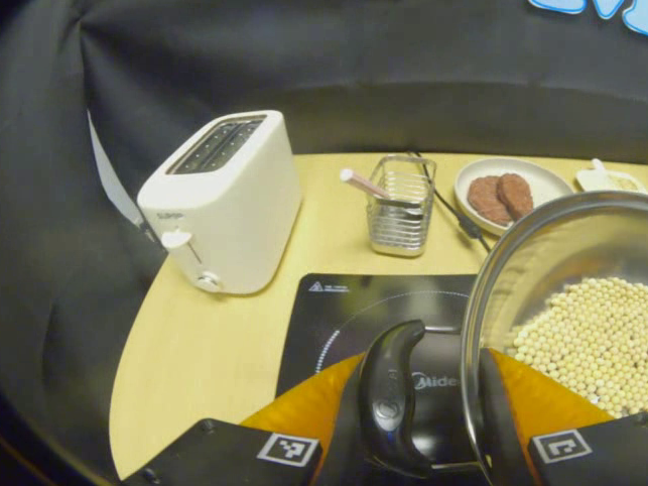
- Estimate, in the real 3D scene, the distance from the induction cooktop at [370, 314] to the spot at [414, 250].
- 143 mm
- What's the camera depth reading for the induction cooktop at [370, 314]?
- 308 mm
- Say how far the spot at [468, 166] is from the spot at [353, 38].
- 331 mm
